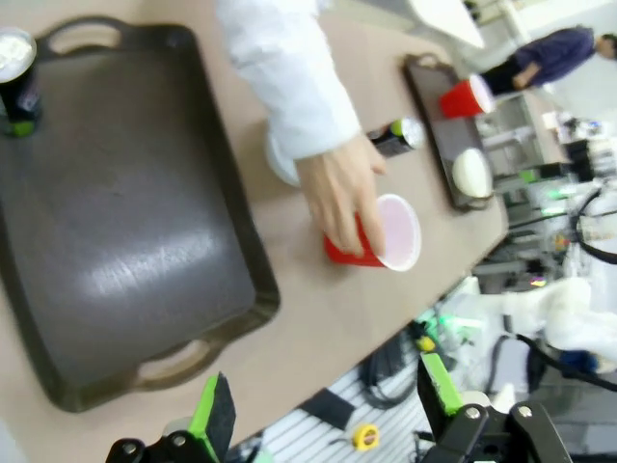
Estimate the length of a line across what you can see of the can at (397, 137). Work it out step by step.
Actual size ≈ 4.7 cm
Edge pixels: (392, 122), (403, 152)
Size in pixels = √((403 − 392)² + (152 − 122)²) = 32 px
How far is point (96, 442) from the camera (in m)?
0.28
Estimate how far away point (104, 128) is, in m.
0.32
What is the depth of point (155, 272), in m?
0.35
